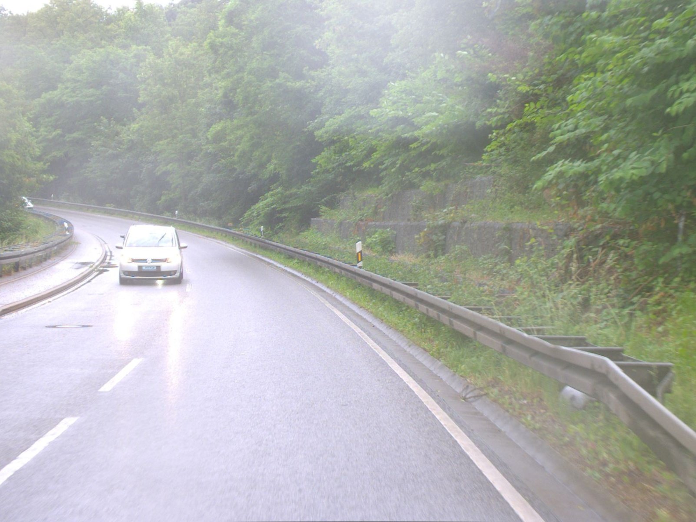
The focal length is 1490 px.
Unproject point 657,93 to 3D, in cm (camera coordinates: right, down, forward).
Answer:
(379, -203, 1823)

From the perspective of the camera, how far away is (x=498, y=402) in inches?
530

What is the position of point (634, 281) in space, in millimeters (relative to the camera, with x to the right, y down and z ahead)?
(3229, 226, 16758)

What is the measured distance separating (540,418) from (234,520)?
4509 mm

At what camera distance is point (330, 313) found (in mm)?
29399

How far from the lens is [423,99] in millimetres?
40877

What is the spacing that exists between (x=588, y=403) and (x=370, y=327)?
1365 centimetres

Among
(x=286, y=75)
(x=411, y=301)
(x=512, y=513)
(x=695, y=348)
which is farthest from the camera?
(x=286, y=75)

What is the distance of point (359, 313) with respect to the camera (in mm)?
29345

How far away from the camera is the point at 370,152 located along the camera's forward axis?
51818mm

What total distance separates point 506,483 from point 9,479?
316 cm

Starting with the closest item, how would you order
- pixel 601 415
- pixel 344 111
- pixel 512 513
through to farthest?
pixel 512 513 < pixel 601 415 < pixel 344 111

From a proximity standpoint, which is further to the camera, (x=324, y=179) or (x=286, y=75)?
(x=286, y=75)

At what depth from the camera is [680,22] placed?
1857 centimetres

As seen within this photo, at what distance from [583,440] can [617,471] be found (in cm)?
153

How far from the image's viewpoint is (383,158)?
156 feet

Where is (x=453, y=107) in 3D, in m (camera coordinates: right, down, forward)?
(2.53, -3.64, 35.59)

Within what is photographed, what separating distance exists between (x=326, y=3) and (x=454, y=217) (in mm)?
27838

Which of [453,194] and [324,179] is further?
[324,179]

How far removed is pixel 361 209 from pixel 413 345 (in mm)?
34249

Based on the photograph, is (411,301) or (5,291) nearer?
(411,301)

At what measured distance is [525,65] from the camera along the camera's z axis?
1163 inches

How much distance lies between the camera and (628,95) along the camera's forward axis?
18.8 meters
